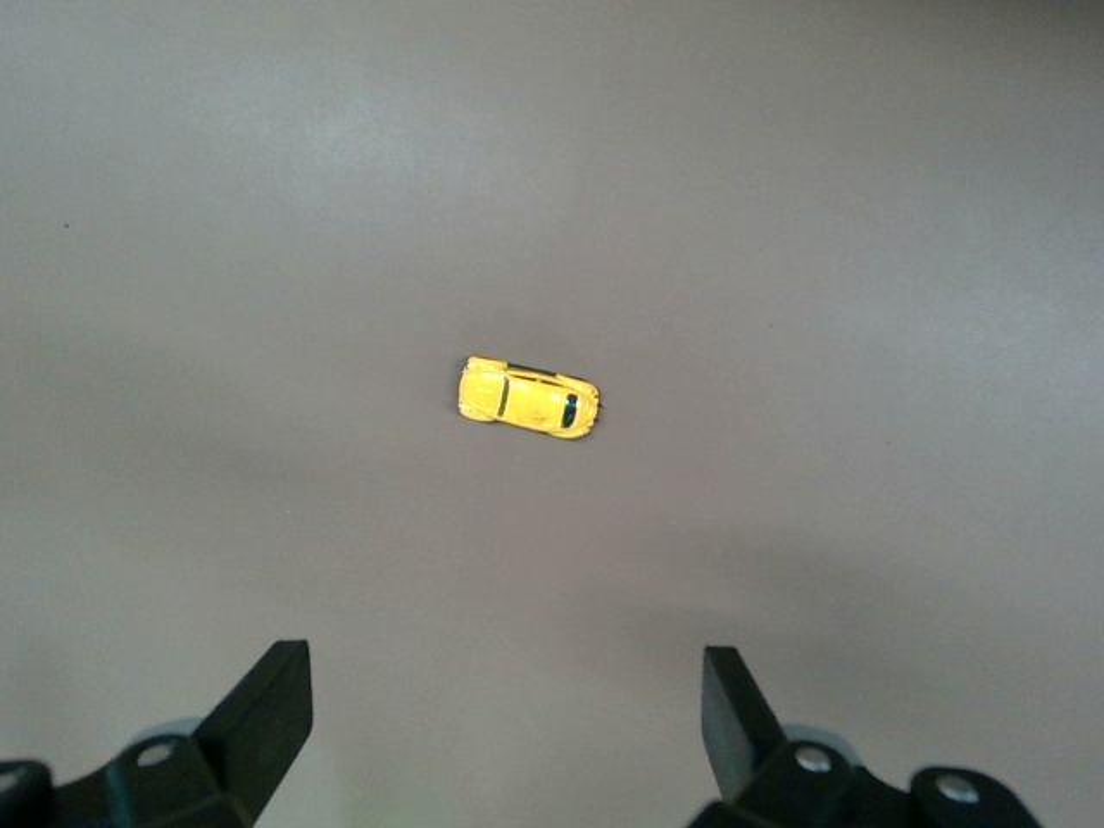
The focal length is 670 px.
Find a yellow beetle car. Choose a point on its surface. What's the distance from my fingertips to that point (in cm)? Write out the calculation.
Where the fingertips would meet: at (512, 659), depth ≈ 16.4 cm
Yellow beetle car: at (501, 392), depth ≈ 49.4 cm
Forward = object depth - fingertip depth = 49.4 - 16.4 = 33.0 cm
Right of the fingertips ≈ -3.0 cm
Down from the fingertips ≈ -7.8 cm
Straight-line distance = sqrt(forward^2 + right^2 + down^2) = sqrt(33.0^2 + (-3.0)^2 + (-7.8)^2) = 34.0 cm
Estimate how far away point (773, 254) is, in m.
0.49
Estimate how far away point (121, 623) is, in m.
0.57
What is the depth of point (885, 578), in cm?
52.2
